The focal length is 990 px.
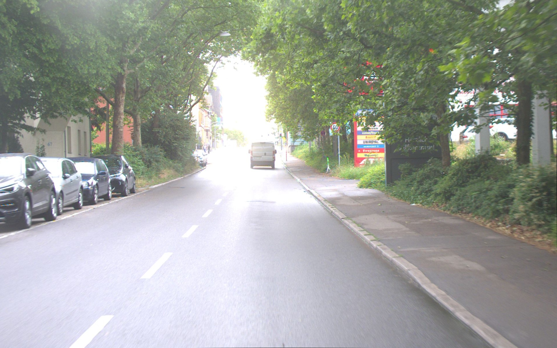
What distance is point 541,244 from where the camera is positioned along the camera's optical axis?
15165 mm

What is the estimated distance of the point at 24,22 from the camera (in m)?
35.9

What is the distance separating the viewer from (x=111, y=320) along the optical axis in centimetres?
923

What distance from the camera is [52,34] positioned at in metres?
38.2

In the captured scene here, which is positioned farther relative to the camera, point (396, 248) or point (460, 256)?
point (396, 248)

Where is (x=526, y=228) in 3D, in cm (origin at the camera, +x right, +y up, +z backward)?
(439, -101, -1748)

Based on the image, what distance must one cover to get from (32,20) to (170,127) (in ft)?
76.2

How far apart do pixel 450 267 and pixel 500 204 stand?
7.44 meters

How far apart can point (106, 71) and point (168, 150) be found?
12.8 meters

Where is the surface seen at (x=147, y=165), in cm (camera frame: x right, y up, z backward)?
(-585, 23, -4489)

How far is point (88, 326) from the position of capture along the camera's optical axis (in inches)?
351

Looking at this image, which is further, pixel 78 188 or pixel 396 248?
pixel 78 188

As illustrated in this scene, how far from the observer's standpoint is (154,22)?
46.8 meters

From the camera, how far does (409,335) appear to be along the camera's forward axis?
8.51 m

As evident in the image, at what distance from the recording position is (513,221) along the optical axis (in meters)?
18.4

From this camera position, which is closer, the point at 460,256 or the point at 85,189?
the point at 460,256

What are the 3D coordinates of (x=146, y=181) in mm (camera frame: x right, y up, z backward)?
(-5653, -459, -43265)

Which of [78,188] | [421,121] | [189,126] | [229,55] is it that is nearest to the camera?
[78,188]

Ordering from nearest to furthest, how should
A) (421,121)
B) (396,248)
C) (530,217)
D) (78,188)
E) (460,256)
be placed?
(460,256) → (396,248) → (530,217) → (78,188) → (421,121)

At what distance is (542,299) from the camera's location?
10.0 m

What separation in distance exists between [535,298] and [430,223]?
9777 millimetres

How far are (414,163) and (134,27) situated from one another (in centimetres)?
1365

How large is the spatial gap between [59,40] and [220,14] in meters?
17.9
